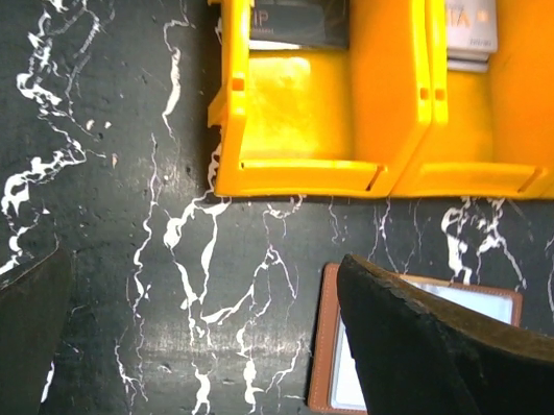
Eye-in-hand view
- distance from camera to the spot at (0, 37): 27 centimetres.
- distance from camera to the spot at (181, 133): 31 centimetres.
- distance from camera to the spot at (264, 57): 33 centimetres.
